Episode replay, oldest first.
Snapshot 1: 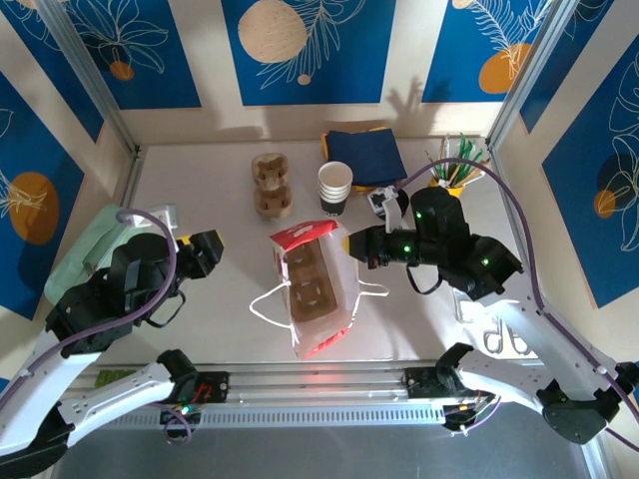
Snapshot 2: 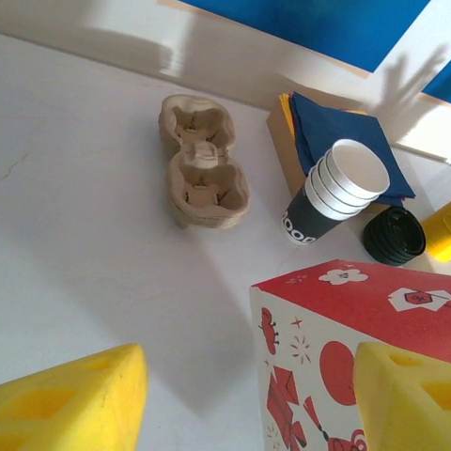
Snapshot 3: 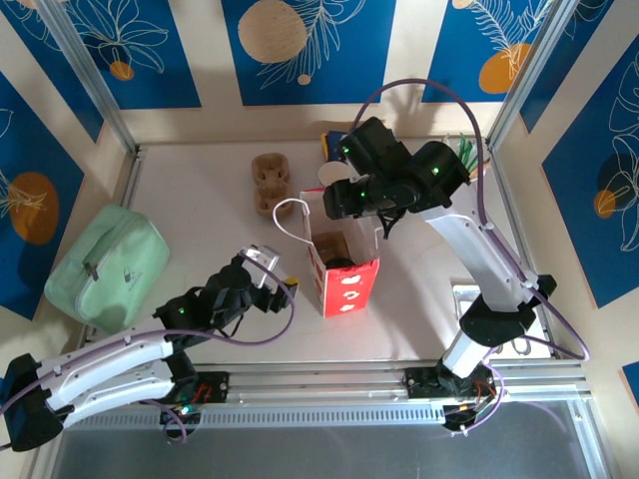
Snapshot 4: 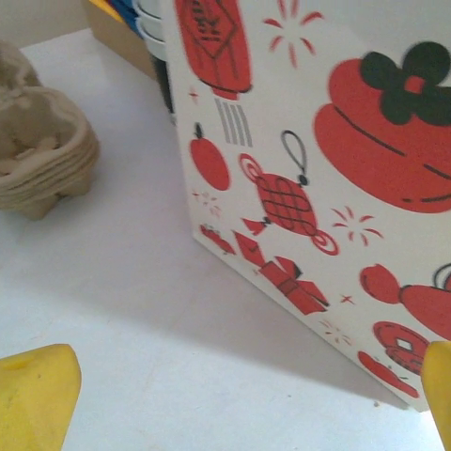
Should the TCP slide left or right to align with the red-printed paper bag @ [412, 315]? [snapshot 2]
right
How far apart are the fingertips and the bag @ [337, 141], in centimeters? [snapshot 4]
8.1
